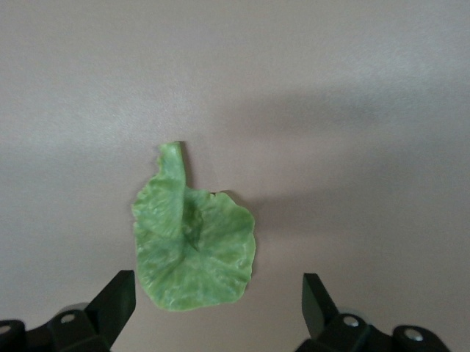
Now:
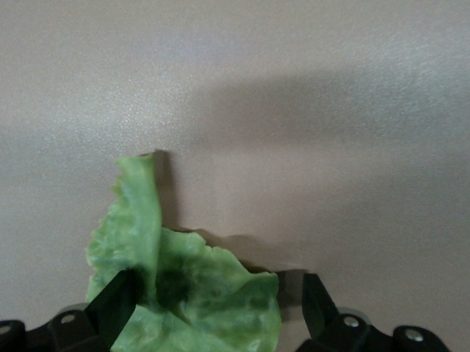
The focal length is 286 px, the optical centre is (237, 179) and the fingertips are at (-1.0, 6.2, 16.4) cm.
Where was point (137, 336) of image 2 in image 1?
[165, 257]
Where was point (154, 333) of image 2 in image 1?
[176, 256]
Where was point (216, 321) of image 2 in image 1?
[216, 249]
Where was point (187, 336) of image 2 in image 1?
[196, 259]
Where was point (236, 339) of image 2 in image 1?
[228, 259]
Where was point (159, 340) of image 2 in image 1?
[178, 261]
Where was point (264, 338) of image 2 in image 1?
[246, 256]
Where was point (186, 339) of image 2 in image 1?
[196, 261]
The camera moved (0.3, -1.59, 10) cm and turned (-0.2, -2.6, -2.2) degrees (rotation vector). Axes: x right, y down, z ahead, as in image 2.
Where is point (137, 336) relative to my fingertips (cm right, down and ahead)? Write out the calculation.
In image 1: (165, 257)
Lens distortion: small
Corrected for the turn = (165, 257) rotated by (0.2, 2.6, 2.2) degrees = (176, 253)
Disparity in y = 253 − 336 = -83 px
Pixels from centre = 253 − 179 = 74 px
Depth = (focal length × move down − pixels from centre × move ahead) / disparity = (286 × (-1.59) − 74 × 10) / (-83) = (-454.74 − 740) / (-83) = -1194.74 / (-83) = 14.4 cm
Right of the camera = (x − centre x) × depth / focal length = (137 − 237) × 14.4 / 286 = -5.0 cm
Down from the camera = (y − centre y) × depth / focal length = (336 − 179) × 14.4 / 286 = 7.9 cm
From the fingertips = (right, down, depth) − fingertips = (-5.0, 7.9, 14.4) − (-1.0, 6.2, 16.4) = (-4.0, 1.7, -2.0) cm
Between the fingers? maybe
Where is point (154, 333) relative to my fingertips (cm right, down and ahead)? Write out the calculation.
In image 1: (176, 256)
Lens distortion: small
Corrected for the turn = (176, 256) rotated by (0.2, 2.6, 2.2) degrees = (187, 252)
Disparity in y = 252 − 333 = -81 px
Pixels from centre = 252 − 179 = 73 px
Depth = (focal length × move down − pixels from centre × move ahead) / disparity = (286 × (-1.59) − 73 × 10) / (-81) = (-454.74 − 730) / (-81) = -1184.74 / (-81) = 14.6 cm
Right of the camera ≈ -4.3 cm
Down from the camera ≈ 8.0 cm
From the fingertips = (right, down, depth) − fingertips = (-4.3, 8.0, 14.6) − (-1.0, 6.2, 16.4) = (-3.3, 1.8, -1.8) cm
Between the fingers? maybe
